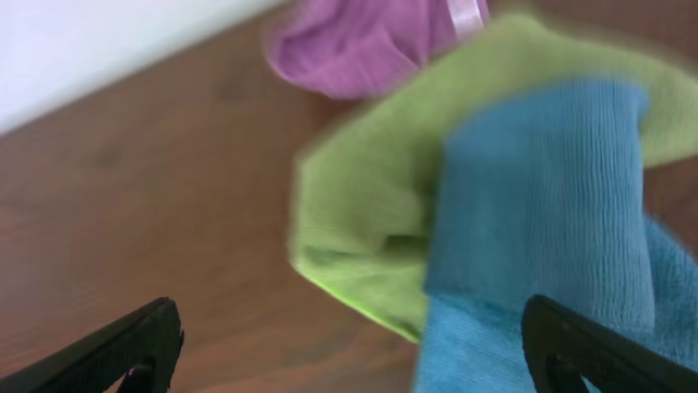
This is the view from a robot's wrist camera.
Tell me the up/down offset of the pink-purple cloth @ column 350, row 48 relative to the end effector's line of sight in the wrist image. Spell it out.
Six centimetres up

Would the hand remain short of the pink-purple cloth @ column 350, row 48 following a 12 centimetres forward move along its axis?
Yes

